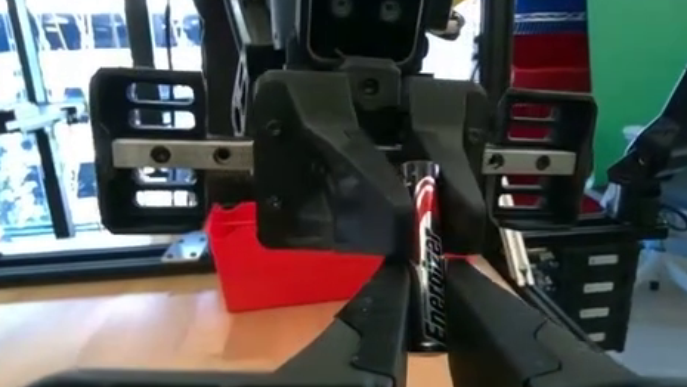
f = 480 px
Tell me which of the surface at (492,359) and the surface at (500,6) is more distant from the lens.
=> surface at (500,6)
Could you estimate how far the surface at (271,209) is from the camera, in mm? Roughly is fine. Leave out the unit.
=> 152
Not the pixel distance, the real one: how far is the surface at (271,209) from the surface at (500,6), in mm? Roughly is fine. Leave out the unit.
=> 514
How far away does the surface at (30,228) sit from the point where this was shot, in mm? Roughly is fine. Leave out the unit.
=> 2901
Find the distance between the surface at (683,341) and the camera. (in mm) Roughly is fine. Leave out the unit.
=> 1682
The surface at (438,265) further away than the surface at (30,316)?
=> No.
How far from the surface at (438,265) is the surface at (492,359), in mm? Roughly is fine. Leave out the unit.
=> 33
